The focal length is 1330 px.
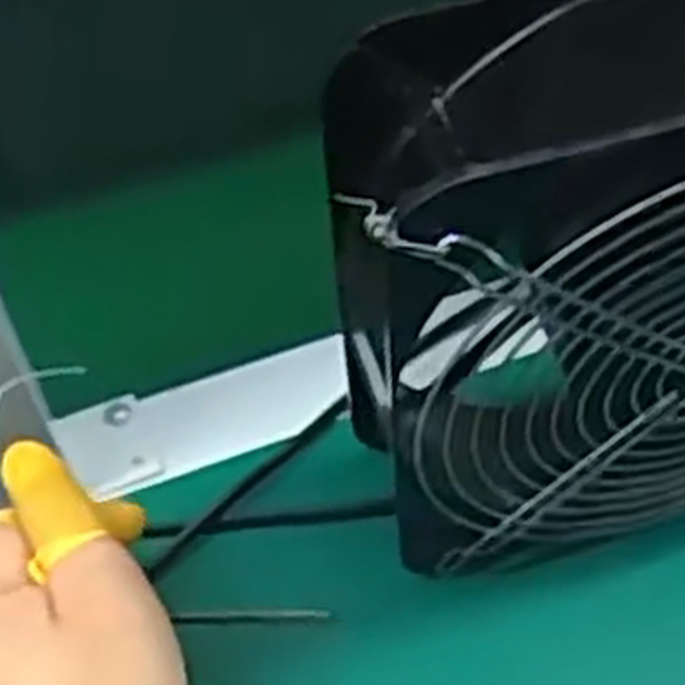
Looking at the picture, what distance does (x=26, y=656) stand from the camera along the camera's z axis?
1.244 ft

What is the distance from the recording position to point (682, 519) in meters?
0.476

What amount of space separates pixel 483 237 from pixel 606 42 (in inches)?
2.83

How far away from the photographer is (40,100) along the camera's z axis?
0.776 m

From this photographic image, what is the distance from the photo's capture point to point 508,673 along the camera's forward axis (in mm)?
462

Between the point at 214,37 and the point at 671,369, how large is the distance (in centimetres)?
45.3

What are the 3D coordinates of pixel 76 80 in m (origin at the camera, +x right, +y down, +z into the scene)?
(-0.145, -0.143, 0.774)

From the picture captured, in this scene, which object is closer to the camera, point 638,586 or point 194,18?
point 638,586

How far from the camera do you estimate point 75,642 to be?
379mm

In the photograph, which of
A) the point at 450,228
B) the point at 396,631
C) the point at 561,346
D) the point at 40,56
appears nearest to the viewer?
the point at 450,228

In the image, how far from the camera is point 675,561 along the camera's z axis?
1.554 ft

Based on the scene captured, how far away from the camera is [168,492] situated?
498 mm

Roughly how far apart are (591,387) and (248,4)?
444 mm

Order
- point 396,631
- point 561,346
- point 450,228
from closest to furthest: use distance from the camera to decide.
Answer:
point 450,228 → point 561,346 → point 396,631

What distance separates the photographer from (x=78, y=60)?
0.767 meters

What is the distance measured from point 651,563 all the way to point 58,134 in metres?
0.462

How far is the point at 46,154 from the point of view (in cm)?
79.6

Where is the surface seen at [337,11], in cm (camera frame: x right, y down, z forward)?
(-0.1, -18.6, 78.4)

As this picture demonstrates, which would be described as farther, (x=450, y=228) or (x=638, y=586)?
(x=638, y=586)

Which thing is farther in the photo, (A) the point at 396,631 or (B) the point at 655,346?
(A) the point at 396,631

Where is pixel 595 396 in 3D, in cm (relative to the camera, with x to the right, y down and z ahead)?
(7.6, 1.6, 39.3)

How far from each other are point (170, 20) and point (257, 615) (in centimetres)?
40.8

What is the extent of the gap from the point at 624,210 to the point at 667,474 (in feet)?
0.496
